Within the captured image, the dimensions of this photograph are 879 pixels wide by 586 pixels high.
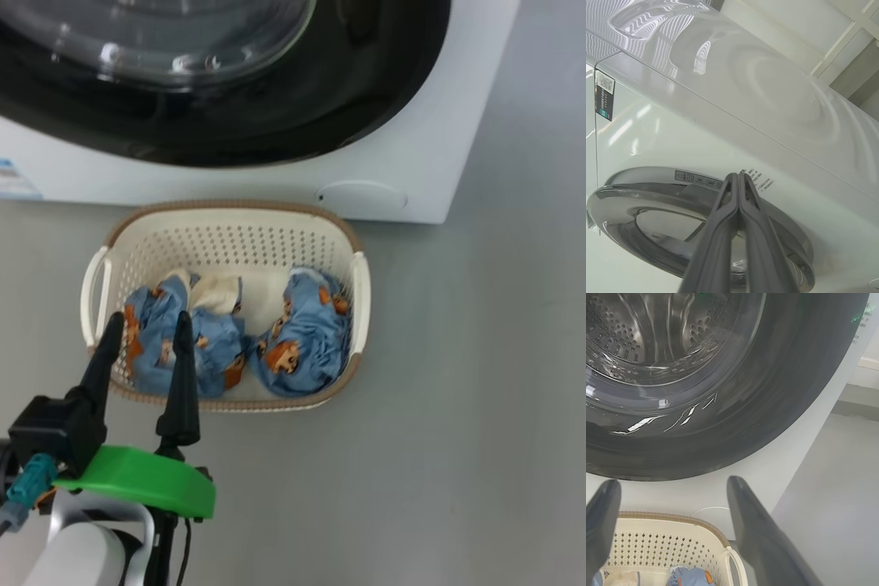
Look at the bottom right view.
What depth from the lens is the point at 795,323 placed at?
283 millimetres

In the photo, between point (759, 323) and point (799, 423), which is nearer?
point (759, 323)

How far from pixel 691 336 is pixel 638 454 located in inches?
6.54

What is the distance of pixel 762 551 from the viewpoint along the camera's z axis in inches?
3.20

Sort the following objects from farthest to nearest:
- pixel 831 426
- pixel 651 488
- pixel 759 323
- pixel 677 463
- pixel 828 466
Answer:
pixel 831 426
pixel 828 466
pixel 651 488
pixel 677 463
pixel 759 323

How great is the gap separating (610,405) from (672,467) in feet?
0.390

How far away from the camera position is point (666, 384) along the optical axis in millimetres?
363

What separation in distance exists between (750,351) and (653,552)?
1.251ft

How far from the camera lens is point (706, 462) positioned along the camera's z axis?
365mm

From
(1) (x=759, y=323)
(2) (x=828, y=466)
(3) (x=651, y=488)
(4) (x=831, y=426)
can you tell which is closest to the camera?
(1) (x=759, y=323)

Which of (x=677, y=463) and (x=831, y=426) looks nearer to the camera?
(x=677, y=463)

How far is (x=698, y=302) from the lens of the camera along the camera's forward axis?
0.307 metres

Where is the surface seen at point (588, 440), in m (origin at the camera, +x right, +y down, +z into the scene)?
(-0.186, 0.001, 0.326)

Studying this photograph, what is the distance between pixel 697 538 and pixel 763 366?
0.312 m

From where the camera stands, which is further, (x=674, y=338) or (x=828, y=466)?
(x=828, y=466)

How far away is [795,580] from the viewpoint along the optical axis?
0.071 meters

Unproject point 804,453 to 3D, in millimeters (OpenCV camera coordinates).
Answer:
(108, 21, 446)

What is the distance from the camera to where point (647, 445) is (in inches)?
13.57

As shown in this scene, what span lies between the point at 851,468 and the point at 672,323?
0.811 meters

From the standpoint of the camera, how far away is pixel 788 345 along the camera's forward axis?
295 mm

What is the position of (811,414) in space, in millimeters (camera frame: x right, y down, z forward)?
(106, -35, 401)

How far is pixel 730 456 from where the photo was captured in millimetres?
364

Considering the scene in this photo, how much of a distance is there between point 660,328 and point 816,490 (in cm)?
64.8
